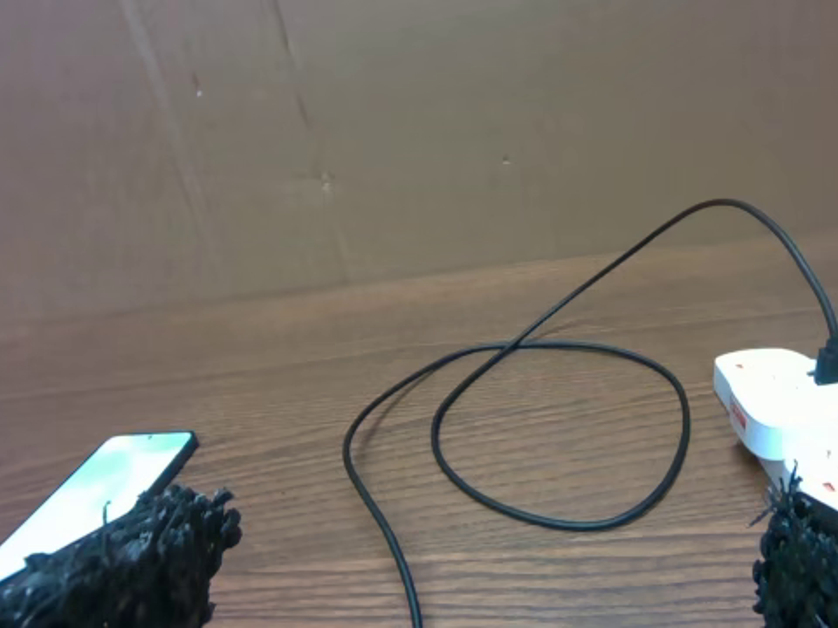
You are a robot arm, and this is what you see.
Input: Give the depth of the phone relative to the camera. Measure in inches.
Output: 15.7
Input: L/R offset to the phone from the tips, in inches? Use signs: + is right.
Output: -10.2
